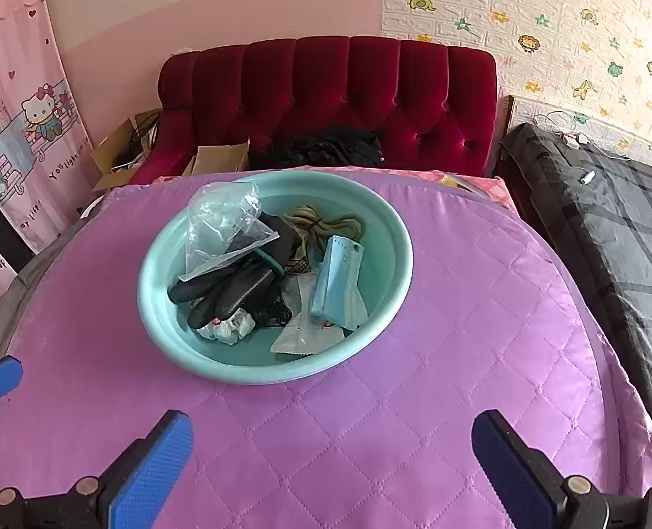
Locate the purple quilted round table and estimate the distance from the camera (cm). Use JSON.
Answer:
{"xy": [369, 484], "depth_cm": 24.8}

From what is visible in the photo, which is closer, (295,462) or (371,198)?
(295,462)

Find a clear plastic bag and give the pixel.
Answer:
(220, 225)

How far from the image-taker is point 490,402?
28.4 centimetres

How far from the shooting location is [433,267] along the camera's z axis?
408 mm

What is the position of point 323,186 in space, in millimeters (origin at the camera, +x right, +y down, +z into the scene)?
(-4, -94, 399)

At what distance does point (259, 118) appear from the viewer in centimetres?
112.9

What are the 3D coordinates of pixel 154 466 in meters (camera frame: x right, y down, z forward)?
(-0.049, 0.055, 0.074)

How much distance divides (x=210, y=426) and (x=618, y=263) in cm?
101.4

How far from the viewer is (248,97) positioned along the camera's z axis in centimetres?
109.6

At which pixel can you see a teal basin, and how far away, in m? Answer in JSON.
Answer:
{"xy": [397, 258], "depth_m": 0.309}

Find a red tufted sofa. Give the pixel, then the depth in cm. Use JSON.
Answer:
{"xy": [336, 92], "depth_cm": 107.6}

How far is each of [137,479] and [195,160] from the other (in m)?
1.258

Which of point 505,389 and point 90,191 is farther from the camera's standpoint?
point 90,191

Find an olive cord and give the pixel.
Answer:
(319,222)

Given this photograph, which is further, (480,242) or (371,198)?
(480,242)

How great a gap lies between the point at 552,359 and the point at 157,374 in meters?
0.446

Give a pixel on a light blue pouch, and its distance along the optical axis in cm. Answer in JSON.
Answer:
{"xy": [339, 277], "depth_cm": 33.1}

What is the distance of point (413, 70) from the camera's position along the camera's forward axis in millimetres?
1008

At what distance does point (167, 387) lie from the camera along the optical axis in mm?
324

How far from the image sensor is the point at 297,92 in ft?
3.550

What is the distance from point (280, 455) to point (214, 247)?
0.210 meters

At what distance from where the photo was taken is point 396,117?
109.9cm
